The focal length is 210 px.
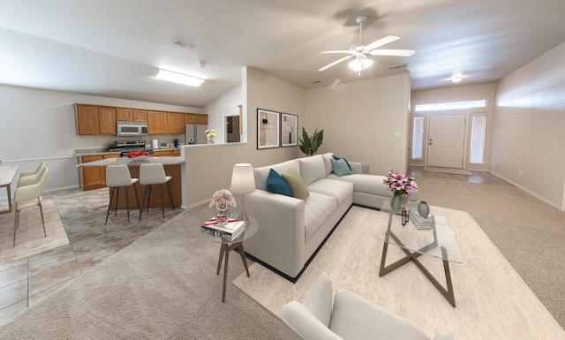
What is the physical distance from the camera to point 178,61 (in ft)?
14.1

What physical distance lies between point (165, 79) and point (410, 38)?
495 centimetres

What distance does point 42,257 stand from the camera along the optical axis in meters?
2.34

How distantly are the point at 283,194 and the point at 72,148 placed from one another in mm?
5919

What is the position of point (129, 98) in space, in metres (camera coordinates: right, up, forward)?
(-4.26, 1.99, 5.95)

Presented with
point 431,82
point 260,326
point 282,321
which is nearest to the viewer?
point 282,321

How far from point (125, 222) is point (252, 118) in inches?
117

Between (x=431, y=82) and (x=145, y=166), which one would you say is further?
(x=431, y=82)

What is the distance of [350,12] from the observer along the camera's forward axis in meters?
2.57

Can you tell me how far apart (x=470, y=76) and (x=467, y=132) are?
7.23ft

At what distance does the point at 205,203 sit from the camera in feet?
13.6

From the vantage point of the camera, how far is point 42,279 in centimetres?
200

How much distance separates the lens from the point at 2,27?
2951 mm

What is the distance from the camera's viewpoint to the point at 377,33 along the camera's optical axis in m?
3.12

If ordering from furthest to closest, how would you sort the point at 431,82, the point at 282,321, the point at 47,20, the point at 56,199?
the point at 431,82
the point at 56,199
the point at 47,20
the point at 282,321

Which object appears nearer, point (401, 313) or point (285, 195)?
point (401, 313)

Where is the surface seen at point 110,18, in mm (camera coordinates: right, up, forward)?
(-2140, 1882, 2668)

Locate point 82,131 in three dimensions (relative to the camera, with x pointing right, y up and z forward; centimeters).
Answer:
(-478, 93, 512)

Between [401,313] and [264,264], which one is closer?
[401,313]

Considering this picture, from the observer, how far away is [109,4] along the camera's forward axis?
238 centimetres

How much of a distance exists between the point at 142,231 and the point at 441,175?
312 inches

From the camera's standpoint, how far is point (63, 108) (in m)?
5.00

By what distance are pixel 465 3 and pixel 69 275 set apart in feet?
16.5
